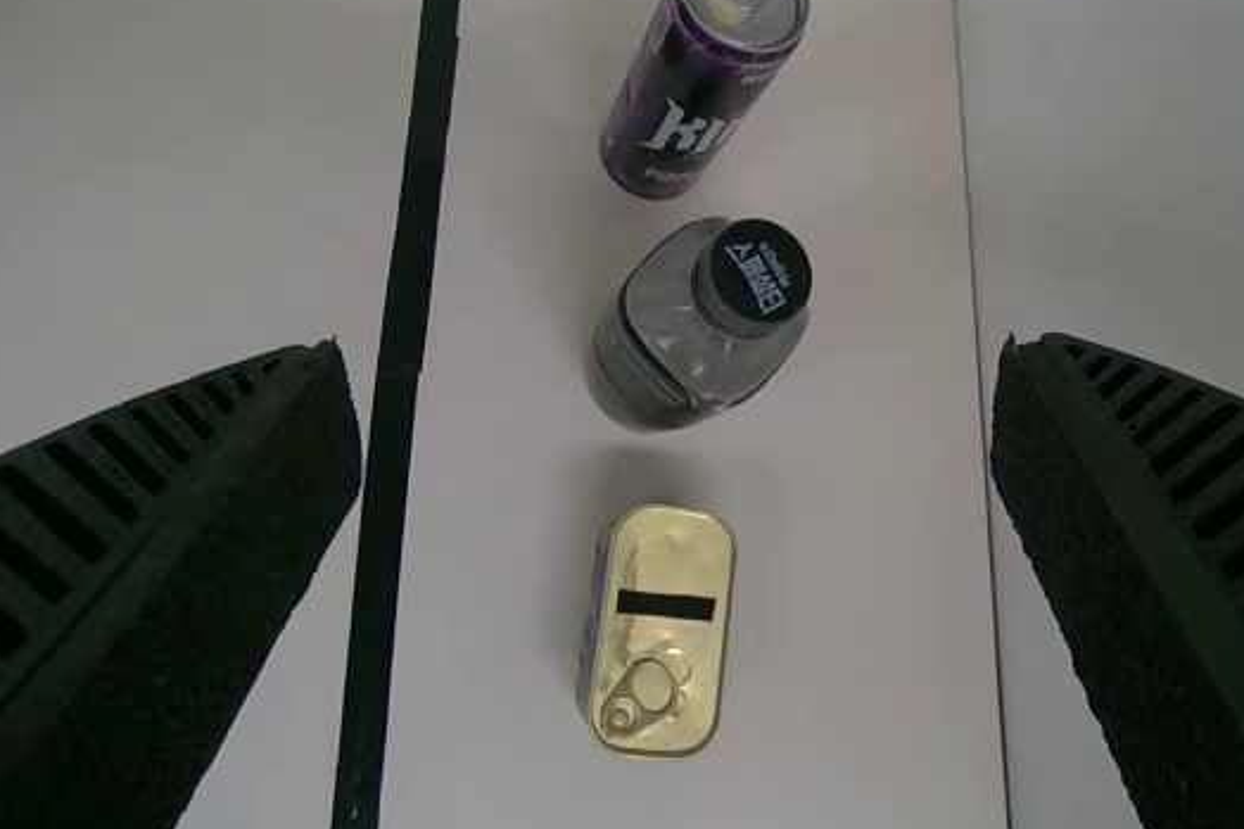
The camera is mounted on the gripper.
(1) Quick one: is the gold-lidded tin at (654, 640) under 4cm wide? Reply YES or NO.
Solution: NO
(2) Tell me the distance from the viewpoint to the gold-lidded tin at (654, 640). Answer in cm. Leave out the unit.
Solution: 39.1
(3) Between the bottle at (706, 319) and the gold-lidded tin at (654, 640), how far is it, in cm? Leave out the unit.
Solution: 15.1
